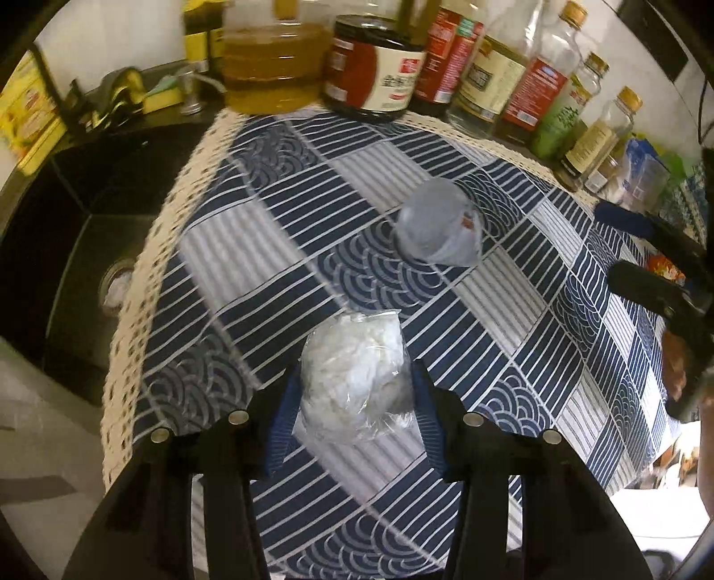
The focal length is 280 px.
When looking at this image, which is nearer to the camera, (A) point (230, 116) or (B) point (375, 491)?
(B) point (375, 491)

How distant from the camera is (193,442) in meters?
0.064

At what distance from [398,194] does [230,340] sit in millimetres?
175

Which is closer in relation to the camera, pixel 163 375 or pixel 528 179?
pixel 163 375

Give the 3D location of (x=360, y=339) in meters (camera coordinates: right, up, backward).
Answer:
(0.001, -0.015, -0.102)

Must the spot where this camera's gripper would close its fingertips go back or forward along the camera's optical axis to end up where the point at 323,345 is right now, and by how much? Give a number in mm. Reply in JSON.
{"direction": "back", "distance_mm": 29}

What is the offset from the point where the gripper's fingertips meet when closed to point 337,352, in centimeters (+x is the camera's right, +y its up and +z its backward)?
(-0.7, 1.5, 3.3)

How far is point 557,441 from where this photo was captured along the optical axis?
0.059 meters

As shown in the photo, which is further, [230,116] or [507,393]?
[230,116]

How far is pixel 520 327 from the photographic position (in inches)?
7.73

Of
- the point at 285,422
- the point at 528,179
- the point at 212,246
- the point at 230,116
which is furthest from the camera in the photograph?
the point at 528,179

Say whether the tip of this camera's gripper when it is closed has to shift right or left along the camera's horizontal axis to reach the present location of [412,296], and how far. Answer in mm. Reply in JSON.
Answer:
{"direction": "right", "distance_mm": 38}

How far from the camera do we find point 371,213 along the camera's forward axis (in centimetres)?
21.1

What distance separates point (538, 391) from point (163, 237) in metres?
0.317

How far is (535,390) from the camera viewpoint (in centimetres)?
17.9

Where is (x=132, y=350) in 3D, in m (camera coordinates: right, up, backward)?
(-0.152, -0.035, -0.137)

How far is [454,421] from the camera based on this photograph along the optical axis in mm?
77

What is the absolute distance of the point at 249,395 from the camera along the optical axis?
147 millimetres

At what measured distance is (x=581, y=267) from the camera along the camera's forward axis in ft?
0.791

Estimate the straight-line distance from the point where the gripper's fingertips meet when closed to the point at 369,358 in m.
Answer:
0.035

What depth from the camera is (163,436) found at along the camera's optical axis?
2.38 inches

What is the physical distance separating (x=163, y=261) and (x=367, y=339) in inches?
6.33

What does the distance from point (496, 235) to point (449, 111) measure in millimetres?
185

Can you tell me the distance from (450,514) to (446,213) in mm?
202

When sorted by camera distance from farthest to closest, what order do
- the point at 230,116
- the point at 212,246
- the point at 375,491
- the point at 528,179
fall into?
1. the point at 528,179
2. the point at 230,116
3. the point at 212,246
4. the point at 375,491

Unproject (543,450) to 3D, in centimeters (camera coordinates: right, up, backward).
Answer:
(5.4, -4.4, -5.7)

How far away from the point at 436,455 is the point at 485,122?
0.344 m
